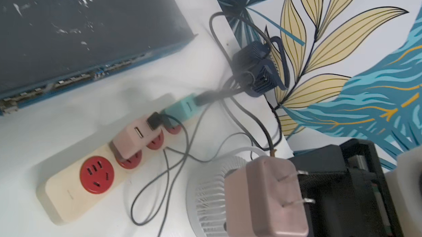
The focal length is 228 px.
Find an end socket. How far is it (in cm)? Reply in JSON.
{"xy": [97, 178], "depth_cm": 23.7}
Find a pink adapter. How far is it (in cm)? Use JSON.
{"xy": [133, 142], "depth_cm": 22.8}
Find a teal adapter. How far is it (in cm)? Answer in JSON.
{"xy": [183, 106], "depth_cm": 29.3}
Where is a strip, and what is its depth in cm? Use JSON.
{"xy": [67, 200], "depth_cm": 21.2}
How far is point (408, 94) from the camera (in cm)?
53.0
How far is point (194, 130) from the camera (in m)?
0.411
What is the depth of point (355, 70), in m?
0.572
